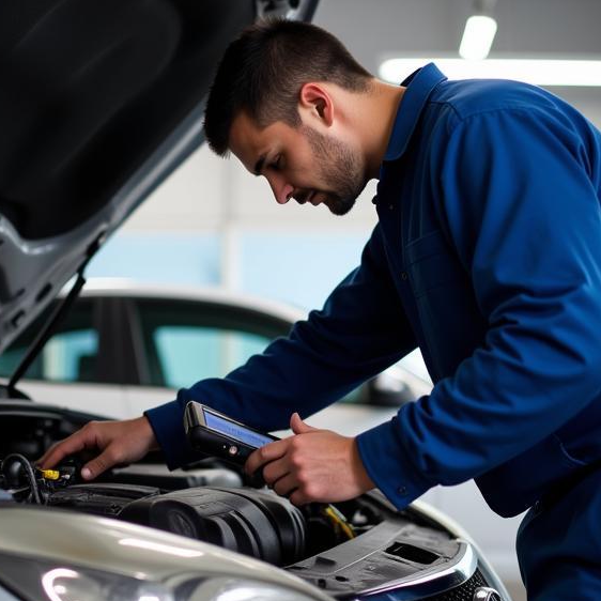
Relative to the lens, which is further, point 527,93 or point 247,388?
point 247,388

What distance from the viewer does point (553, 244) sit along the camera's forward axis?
140 centimetres

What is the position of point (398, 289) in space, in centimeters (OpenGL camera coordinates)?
(15, 2, -181)

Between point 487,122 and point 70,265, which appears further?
point 70,265

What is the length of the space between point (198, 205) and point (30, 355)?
937 centimetres

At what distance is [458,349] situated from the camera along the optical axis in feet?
5.36

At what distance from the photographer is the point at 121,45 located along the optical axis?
2289 millimetres

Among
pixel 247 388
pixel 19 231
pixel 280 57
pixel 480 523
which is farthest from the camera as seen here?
pixel 480 523

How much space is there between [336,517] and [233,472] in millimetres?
1096

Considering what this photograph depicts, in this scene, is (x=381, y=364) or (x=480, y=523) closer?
(x=381, y=364)

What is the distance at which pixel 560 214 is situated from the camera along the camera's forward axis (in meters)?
1.42

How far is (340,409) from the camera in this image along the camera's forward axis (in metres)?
4.59

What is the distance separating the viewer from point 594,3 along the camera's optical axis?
11787mm

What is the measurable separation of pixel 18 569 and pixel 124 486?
2.73ft

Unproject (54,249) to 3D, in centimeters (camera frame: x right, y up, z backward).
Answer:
(-58, 12, -274)

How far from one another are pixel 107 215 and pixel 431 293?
1.29 meters

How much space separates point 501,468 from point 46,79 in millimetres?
1205

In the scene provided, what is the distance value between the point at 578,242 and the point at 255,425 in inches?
33.3

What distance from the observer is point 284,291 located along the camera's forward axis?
1188 centimetres

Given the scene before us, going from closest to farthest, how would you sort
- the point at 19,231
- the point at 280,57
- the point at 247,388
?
the point at 280,57 < the point at 247,388 < the point at 19,231

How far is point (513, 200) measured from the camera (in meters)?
1.45

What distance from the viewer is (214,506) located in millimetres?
1692

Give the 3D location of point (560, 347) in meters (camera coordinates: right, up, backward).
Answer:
(0.30, -0.05, -1.36)
